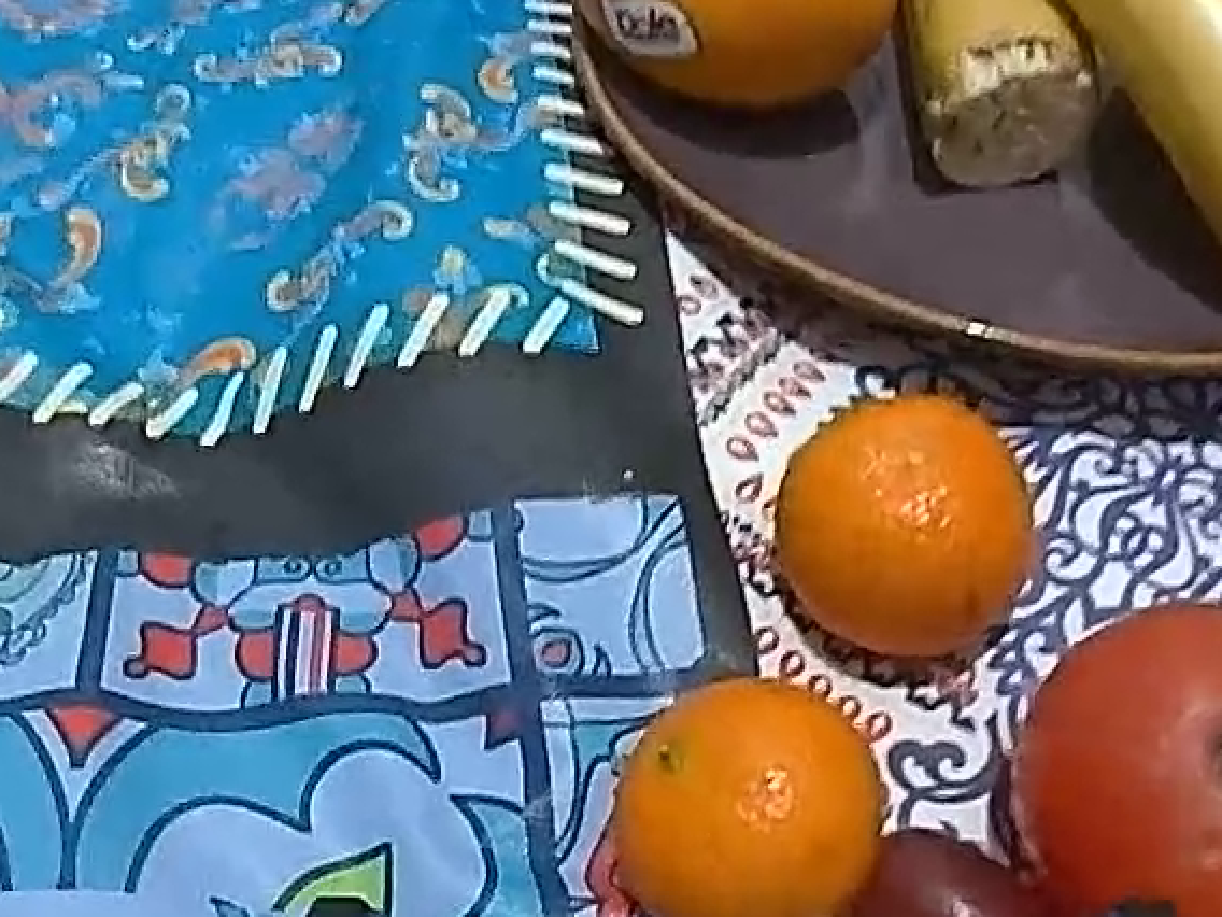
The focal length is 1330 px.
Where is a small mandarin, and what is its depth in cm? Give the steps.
Position in the image: (749, 812)
Edges: (612, 817), (883, 817)
Size in pixels = 883 - 612 = 271 px
True size ≈ 3.2 cm
Distance from the camera = focal length · true size / size in pixels = 1330 · 3.2 / 271 = 15.7 cm
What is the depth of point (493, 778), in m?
0.17
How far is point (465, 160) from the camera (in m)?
0.23
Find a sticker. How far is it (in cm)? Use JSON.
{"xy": [650, 24], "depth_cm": 22.1}
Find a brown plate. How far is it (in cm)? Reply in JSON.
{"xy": [749, 209], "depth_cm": 23.1}
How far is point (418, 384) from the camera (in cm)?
20.2
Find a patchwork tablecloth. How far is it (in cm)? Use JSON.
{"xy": [61, 166], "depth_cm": 22.5}
